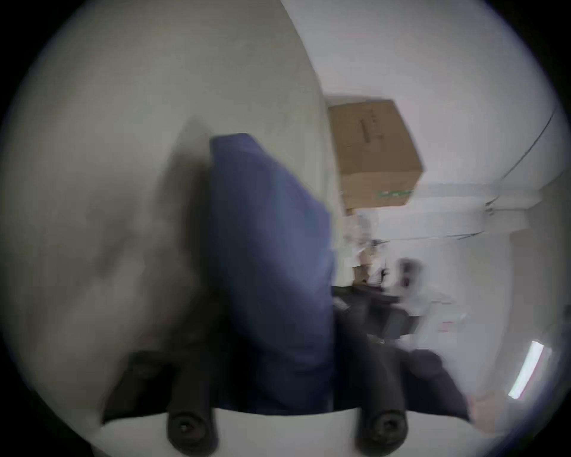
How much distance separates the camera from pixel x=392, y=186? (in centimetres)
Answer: About 86.0 cm
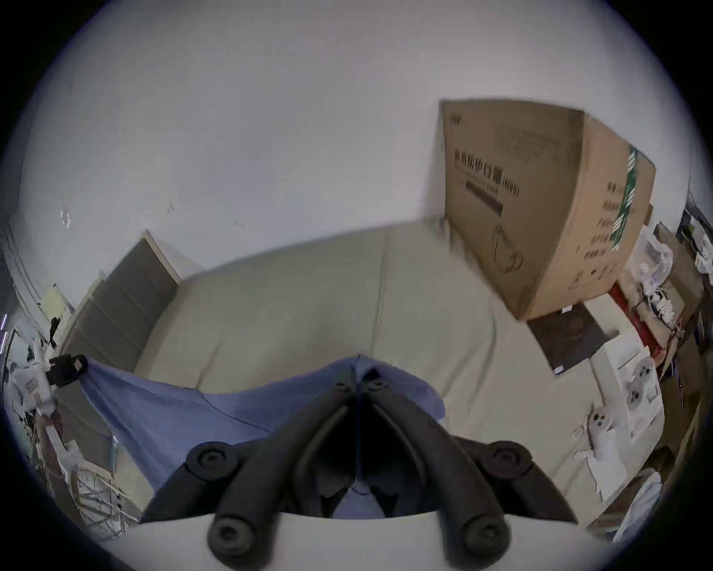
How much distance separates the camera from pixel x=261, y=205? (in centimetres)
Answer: About 79.9 cm
